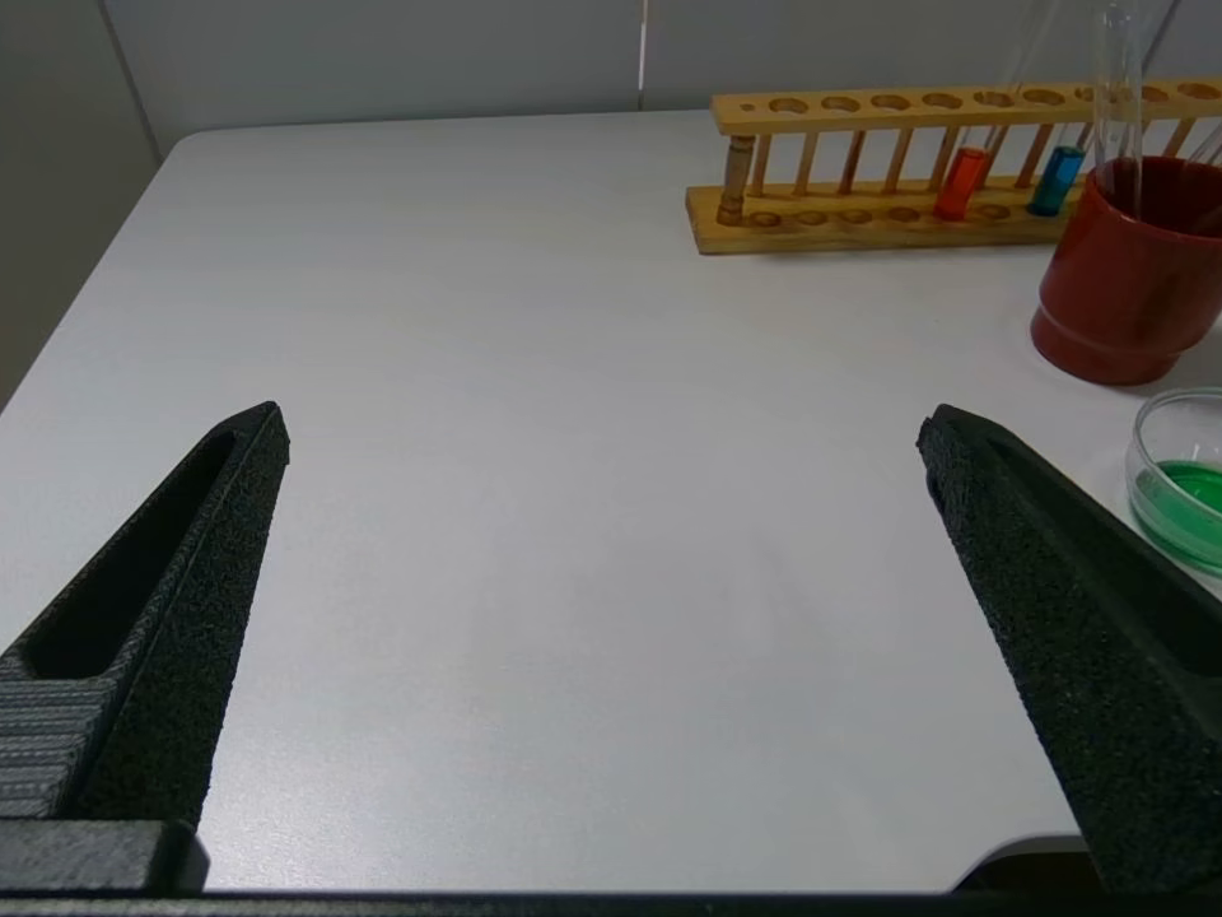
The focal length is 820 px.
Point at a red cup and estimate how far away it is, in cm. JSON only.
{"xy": [1142, 278], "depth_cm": 37.8}
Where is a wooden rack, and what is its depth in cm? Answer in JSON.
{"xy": [808, 214], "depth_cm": 51.8}
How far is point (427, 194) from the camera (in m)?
0.573
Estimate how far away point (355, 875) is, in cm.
27.0
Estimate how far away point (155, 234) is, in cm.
55.0
